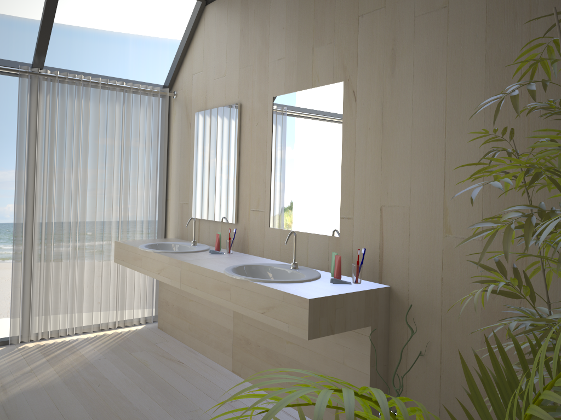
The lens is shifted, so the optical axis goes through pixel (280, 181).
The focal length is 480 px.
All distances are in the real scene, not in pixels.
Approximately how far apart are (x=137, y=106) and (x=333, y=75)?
6.78ft

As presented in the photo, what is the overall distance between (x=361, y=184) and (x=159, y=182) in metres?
2.30

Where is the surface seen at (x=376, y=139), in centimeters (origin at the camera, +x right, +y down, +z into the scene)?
(49, -21, 249)

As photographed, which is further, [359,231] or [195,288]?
[195,288]

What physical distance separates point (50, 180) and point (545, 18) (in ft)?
11.3

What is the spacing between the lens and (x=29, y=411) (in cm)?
261

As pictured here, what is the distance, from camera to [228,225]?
3593mm

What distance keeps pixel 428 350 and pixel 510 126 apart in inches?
41.5

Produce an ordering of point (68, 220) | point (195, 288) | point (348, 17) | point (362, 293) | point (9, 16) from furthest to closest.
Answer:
1. point (9, 16)
2. point (68, 220)
3. point (195, 288)
4. point (348, 17)
5. point (362, 293)

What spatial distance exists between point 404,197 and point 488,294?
3.53ft

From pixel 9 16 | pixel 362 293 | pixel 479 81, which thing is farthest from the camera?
pixel 9 16

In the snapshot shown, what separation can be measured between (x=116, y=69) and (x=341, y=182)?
12482 millimetres

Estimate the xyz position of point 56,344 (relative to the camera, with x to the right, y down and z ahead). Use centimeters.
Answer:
(-171, 125, 369)

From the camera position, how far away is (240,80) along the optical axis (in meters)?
3.52

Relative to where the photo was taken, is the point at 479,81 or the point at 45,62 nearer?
the point at 479,81

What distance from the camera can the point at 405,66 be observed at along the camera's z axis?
7.72 ft

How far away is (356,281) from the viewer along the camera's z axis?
2.42 meters

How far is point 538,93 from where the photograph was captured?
1854 millimetres

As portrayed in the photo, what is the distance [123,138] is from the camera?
13.5 ft

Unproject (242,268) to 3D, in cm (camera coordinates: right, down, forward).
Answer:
(-22, 51, 282)

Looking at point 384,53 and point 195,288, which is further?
point 195,288

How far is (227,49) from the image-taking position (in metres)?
3.68

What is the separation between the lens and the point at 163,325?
13.5ft
